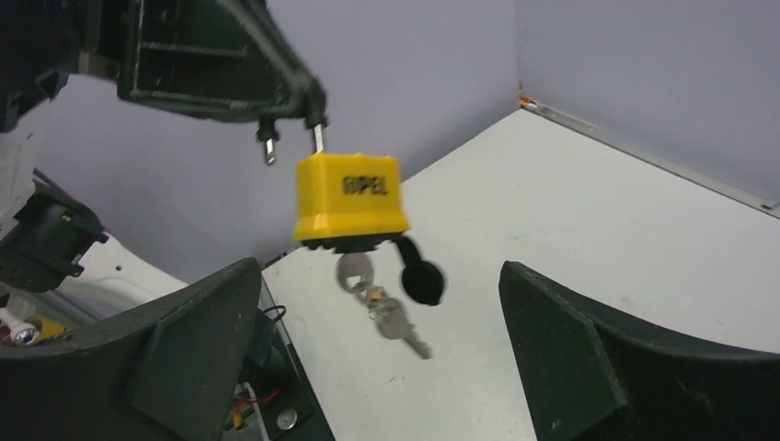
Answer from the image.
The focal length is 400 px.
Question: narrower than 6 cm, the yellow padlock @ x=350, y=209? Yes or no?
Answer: Yes.

